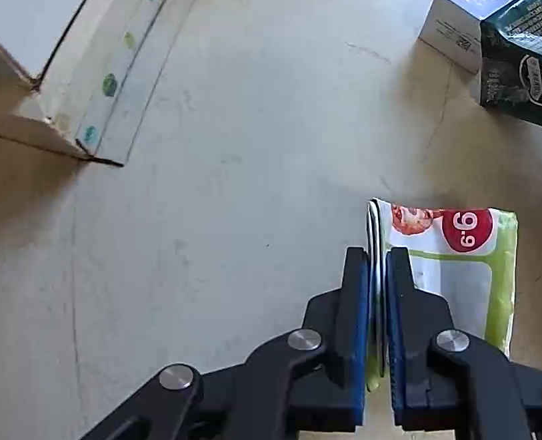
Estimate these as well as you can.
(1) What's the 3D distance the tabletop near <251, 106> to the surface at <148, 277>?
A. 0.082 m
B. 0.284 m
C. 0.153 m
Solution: A
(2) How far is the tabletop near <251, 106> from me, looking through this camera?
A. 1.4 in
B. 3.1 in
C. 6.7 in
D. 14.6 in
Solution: C
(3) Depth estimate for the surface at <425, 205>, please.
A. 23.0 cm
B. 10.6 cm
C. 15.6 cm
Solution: C
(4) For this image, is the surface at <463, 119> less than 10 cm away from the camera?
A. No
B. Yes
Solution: A
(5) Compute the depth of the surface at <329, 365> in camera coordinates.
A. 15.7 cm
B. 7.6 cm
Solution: B
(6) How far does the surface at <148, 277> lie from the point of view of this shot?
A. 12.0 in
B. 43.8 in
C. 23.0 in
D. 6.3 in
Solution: D
